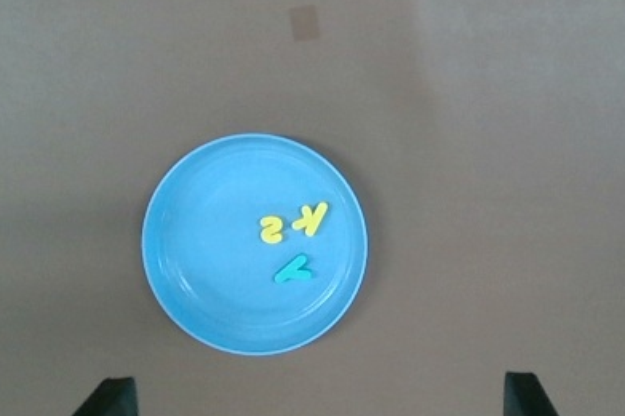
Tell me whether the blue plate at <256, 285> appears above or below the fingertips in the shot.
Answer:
The blue plate at <256, 285> appears above the fingertips in the shot.
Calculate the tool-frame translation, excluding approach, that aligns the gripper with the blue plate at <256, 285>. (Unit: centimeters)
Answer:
Move the gripper 8.8 cm to the left and 9.4 cm down.
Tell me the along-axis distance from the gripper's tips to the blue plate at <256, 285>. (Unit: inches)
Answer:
Around 15.5 in forward.
